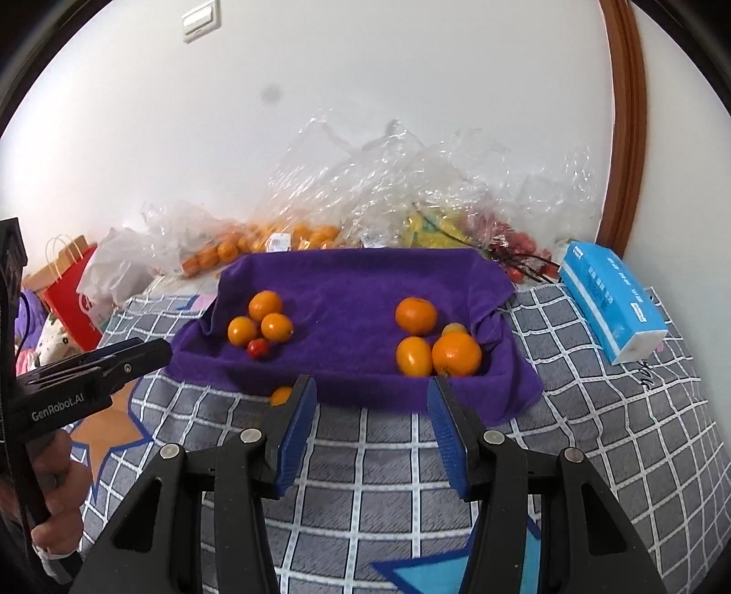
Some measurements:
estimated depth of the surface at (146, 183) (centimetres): 45.8
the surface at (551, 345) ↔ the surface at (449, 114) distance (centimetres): 38.3
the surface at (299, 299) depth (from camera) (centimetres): 35.5
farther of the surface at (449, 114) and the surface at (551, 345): surface at (449, 114)
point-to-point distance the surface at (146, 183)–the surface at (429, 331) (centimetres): 69.8
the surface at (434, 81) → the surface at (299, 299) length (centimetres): 40.7
